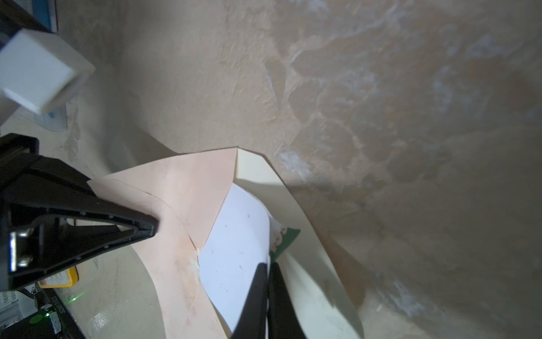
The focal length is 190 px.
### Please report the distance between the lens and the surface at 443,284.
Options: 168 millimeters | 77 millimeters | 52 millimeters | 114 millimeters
77 millimeters

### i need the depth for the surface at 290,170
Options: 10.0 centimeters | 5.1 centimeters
10.0 centimeters

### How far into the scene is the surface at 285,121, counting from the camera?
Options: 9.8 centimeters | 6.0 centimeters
9.8 centimeters

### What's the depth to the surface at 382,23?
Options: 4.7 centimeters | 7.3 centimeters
7.3 centimeters

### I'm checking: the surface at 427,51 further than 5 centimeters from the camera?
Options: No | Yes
Yes

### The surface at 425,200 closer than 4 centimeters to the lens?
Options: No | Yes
No

